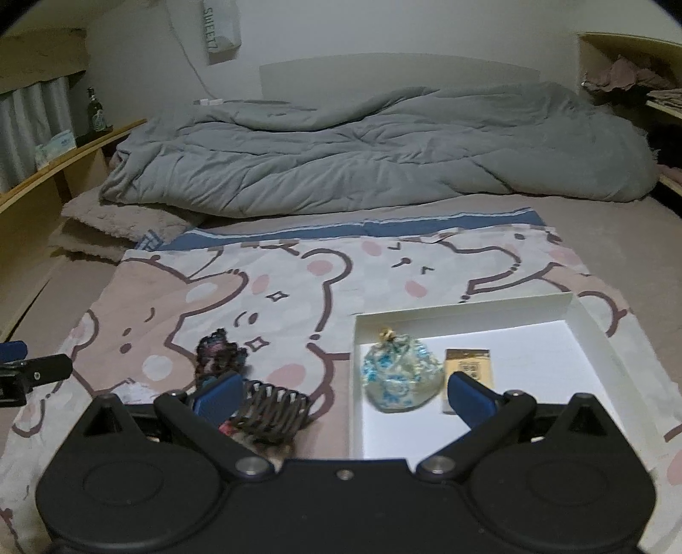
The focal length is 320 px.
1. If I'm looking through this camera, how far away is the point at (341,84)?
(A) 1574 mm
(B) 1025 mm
(B) 1025 mm
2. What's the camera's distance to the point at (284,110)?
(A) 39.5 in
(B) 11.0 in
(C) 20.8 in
(A) 39.5 in
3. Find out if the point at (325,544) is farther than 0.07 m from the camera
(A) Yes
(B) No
(B) No
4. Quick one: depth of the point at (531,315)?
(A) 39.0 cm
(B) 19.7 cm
(A) 39.0 cm
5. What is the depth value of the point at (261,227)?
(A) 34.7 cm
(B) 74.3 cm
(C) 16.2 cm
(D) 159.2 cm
(B) 74.3 cm
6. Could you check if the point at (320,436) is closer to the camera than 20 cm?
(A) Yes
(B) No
(B) No
